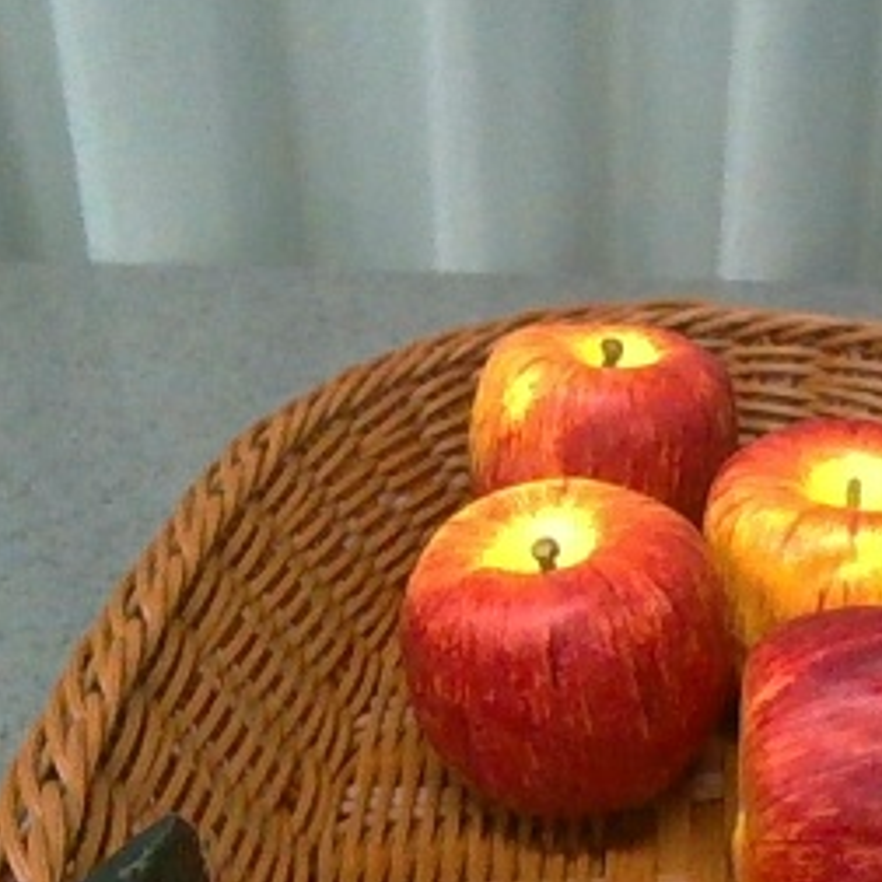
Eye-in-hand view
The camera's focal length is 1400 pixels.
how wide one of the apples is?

0.066 m

